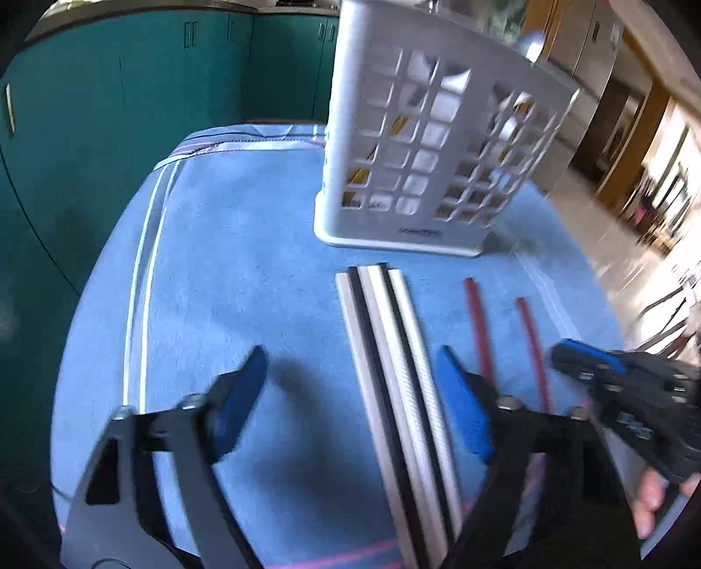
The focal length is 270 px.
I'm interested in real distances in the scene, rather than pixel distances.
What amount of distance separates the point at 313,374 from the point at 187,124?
1.028 m

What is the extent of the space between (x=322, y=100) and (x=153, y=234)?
1.584m

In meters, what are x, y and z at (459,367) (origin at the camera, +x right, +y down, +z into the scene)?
(0.043, 0.035, 0.096)

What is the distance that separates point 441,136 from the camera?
0.122 m

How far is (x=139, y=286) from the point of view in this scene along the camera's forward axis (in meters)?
0.133

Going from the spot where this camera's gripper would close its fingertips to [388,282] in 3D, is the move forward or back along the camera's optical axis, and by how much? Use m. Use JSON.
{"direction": "forward", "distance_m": 0.037}

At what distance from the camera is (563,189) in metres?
2.045

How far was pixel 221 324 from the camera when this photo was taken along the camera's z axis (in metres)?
0.133

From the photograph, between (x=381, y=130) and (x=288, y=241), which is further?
(x=288, y=241)

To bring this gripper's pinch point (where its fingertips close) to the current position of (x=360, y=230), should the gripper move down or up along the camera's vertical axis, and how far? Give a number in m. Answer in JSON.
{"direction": "up", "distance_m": 0.067}

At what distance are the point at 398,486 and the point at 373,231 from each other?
15.4cm

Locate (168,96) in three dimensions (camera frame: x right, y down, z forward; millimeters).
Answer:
(-562, -562, 539)

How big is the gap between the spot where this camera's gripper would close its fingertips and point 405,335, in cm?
3.5

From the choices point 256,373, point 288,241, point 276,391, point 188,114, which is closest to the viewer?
point 256,373

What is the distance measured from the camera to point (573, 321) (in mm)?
185

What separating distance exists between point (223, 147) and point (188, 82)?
2.602ft

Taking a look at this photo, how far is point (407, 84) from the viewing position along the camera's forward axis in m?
0.099

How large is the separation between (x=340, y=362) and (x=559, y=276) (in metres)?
0.240

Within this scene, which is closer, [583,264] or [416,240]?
[416,240]

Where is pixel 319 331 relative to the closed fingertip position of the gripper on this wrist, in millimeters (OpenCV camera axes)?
(-17, -6, 13)

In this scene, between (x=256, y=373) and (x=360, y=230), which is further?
(x=360, y=230)

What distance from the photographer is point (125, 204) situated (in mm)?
499

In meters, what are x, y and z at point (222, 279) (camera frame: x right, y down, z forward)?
(-0.078, 0.001, 0.150)

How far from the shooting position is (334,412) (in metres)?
0.118

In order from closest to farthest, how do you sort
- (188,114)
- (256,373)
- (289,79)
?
(256,373) → (188,114) → (289,79)

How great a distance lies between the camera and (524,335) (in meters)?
0.166

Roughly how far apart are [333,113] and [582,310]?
10.99 inches
